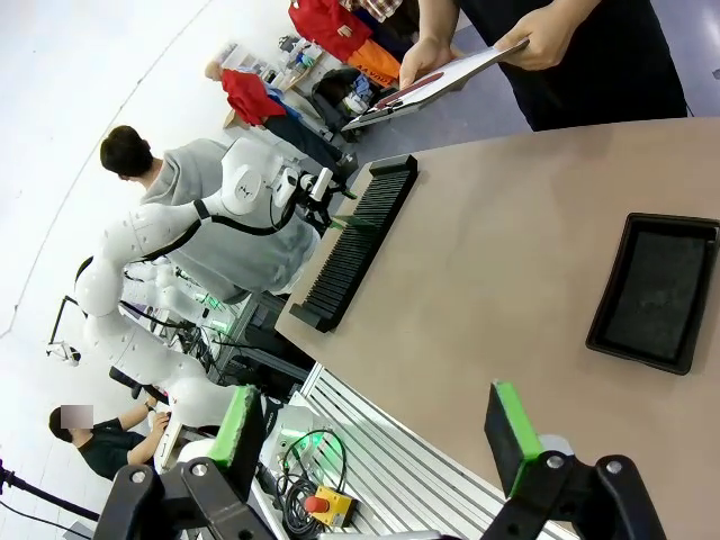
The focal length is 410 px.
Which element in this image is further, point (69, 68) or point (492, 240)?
point (69, 68)

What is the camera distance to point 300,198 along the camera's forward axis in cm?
92.9

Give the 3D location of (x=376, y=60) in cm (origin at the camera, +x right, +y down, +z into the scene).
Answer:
(12.4, -181.2, 304.2)

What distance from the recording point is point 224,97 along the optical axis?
4.601 m

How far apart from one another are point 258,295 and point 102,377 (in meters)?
3.617

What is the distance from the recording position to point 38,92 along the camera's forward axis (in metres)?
3.326

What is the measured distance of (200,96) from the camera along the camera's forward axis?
14.591 feet

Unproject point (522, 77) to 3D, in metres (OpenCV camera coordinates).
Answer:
(0.323, -0.402, 0.699)

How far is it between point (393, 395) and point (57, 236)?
4.946 metres

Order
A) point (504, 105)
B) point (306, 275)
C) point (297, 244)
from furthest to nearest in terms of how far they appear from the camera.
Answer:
point (504, 105)
point (297, 244)
point (306, 275)

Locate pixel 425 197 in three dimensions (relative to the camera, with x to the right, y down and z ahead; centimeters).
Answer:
(14.7, -18.3, 90.4)

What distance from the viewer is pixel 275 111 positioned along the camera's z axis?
3381mm

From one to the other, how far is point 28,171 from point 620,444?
17.909ft

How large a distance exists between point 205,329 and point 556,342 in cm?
184.6

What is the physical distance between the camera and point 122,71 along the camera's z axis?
12.640 feet

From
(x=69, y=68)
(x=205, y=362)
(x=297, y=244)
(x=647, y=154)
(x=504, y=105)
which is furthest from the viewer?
(x=69, y=68)

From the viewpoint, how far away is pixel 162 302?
1850 millimetres

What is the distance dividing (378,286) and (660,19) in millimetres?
2257

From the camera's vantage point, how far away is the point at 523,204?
2.159 ft

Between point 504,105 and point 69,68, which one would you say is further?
point 69,68

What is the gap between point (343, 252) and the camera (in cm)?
103.3

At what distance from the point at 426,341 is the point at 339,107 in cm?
342.8

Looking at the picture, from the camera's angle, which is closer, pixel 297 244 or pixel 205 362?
pixel 297 244
